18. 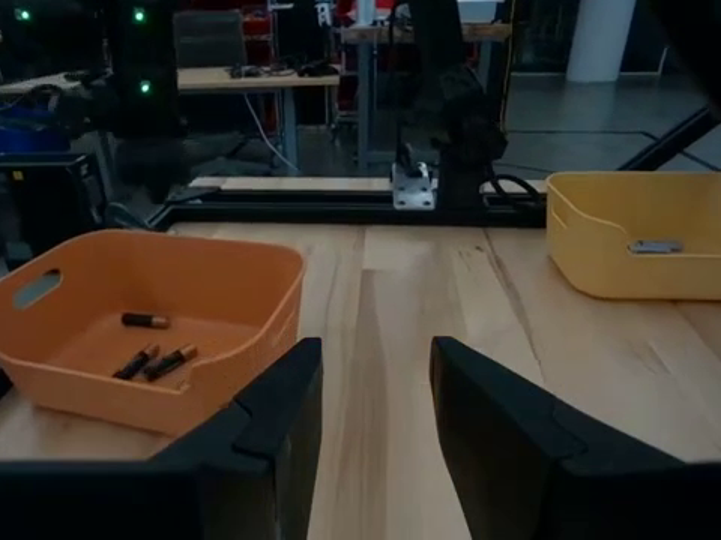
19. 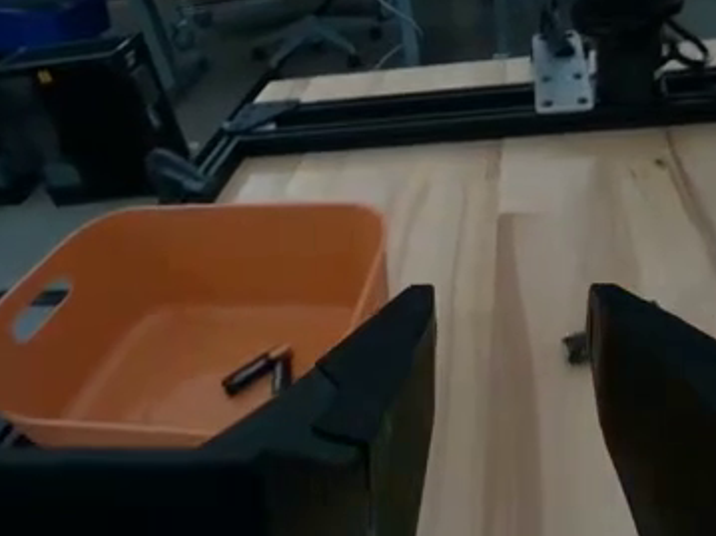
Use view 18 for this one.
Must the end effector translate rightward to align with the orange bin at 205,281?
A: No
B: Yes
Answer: A
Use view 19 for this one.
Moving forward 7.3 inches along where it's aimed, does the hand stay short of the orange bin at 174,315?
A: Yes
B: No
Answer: A
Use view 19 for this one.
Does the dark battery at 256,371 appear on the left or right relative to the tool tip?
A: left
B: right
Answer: A
